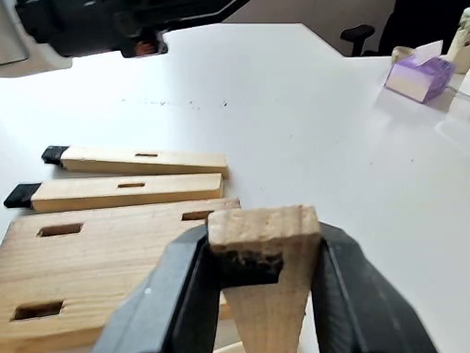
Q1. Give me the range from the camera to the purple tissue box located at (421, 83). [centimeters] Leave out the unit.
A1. 58.2

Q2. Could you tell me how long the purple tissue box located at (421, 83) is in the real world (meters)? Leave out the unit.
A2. 0.124

